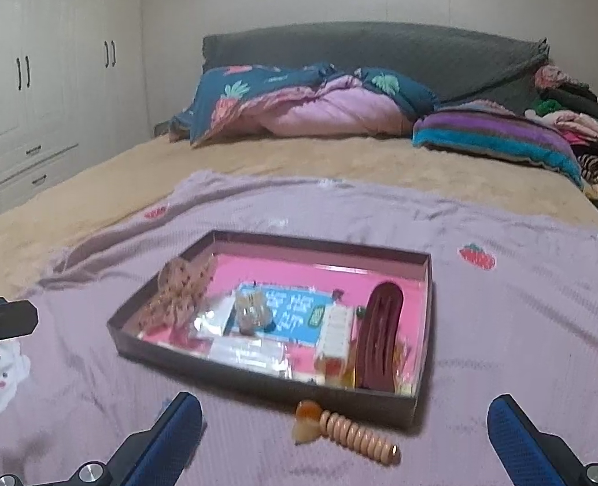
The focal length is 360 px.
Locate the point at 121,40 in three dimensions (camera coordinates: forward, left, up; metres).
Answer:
(2.241, 1.445, 1.661)

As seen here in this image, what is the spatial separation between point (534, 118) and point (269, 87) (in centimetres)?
132.5

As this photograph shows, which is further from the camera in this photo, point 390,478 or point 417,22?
point 417,22

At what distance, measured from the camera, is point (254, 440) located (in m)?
0.237

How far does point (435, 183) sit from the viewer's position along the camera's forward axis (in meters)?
0.796

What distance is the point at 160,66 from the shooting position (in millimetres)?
2503

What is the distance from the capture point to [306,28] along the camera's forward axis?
78.20 inches

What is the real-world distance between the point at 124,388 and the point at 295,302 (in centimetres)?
20.4

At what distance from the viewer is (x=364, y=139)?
1299mm

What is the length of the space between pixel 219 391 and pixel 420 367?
6.66 inches

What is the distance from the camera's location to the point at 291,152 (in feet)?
3.749

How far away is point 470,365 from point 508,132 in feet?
3.434

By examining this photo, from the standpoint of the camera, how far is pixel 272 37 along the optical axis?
2042 millimetres

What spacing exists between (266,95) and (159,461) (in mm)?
1371

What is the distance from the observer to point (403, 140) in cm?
128.5

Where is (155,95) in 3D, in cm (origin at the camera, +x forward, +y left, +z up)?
(265.1, 122.1, 126.7)

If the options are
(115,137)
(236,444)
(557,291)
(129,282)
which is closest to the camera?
(236,444)

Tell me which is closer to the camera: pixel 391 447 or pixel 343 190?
pixel 391 447

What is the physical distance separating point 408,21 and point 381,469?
2331 mm

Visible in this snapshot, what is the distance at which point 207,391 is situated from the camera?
0.281 metres

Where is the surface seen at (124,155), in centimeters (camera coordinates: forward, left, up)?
(146.3, 80.5, 42.1)

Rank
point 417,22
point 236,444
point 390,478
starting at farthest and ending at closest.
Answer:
point 417,22 → point 236,444 → point 390,478

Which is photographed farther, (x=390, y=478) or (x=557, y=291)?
(x=557, y=291)
